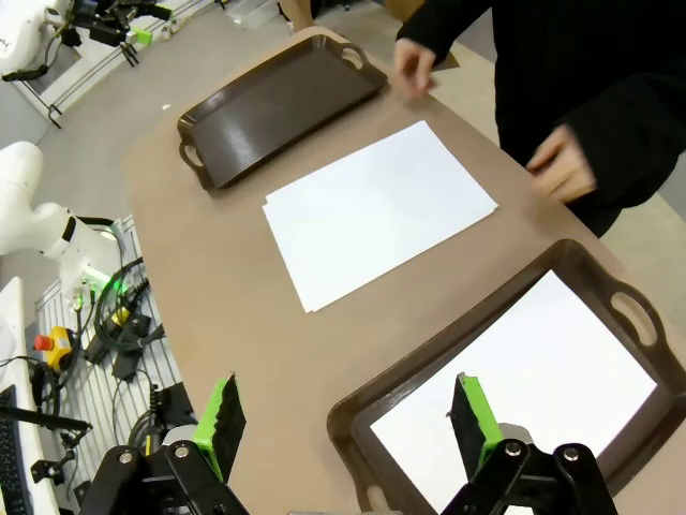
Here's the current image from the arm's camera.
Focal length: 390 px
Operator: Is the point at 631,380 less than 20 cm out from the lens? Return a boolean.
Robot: false
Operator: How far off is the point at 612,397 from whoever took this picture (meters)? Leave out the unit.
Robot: 0.365
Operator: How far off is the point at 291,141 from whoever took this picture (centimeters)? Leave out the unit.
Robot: 64.0
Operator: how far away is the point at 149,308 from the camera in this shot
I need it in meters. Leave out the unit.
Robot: 0.762
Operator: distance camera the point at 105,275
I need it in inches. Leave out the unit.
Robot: 30.8
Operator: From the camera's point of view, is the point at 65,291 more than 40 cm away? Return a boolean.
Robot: true
